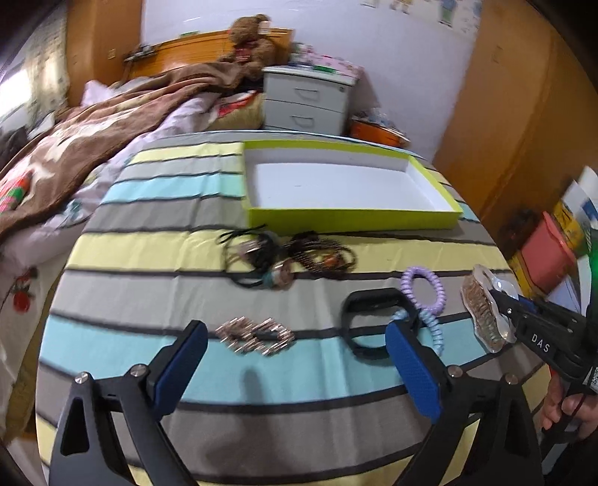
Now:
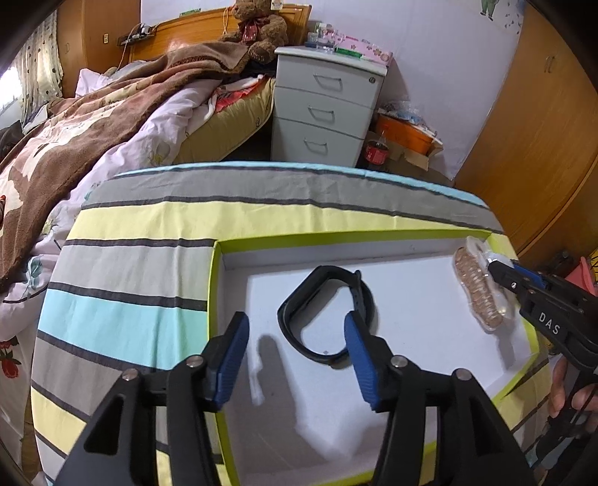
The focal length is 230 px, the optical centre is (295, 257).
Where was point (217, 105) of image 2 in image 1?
[219, 112]
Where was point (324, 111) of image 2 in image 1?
[305, 118]
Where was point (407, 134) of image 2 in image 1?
[378, 135]
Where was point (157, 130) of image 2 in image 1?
[178, 123]
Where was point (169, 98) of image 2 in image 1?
[183, 103]
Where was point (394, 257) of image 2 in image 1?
[339, 162]
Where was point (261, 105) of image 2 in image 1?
[252, 115]
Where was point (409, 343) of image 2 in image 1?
[349, 191]
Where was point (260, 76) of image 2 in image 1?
[251, 91]
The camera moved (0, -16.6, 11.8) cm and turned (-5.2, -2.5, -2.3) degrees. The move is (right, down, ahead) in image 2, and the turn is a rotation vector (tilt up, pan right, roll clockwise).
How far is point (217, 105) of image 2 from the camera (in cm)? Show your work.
Match in image 1: (219, 112)
Lens distortion: too large to triangulate
Depth ≈ 58.2 cm
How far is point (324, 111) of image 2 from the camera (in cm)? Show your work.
Match in image 1: (305, 118)
Lens distortion: too large to triangulate
Depth ≈ 73.4 cm
